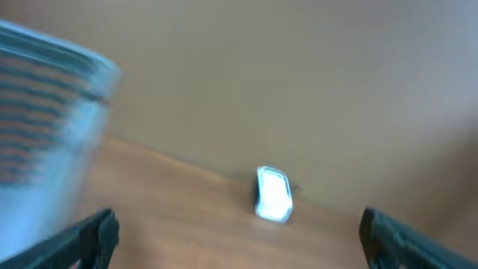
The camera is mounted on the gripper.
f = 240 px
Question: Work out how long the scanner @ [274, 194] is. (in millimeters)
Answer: 146 mm

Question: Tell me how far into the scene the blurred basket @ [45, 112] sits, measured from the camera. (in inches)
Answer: 14.0 in

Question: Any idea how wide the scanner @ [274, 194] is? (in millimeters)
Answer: 98 mm

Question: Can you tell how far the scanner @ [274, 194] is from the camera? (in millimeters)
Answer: 639 mm

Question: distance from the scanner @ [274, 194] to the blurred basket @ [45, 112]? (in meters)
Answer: 0.511 m

